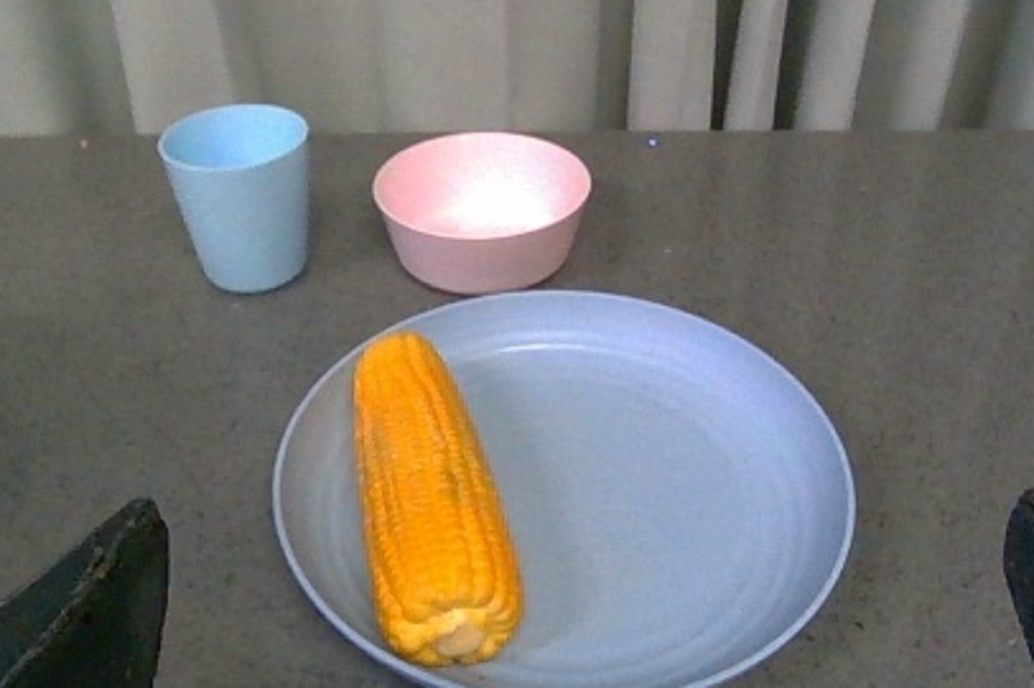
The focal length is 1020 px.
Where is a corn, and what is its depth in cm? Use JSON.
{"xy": [444, 574], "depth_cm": 33.2}
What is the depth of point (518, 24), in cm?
67.0
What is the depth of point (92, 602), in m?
0.08
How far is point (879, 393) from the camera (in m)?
0.48
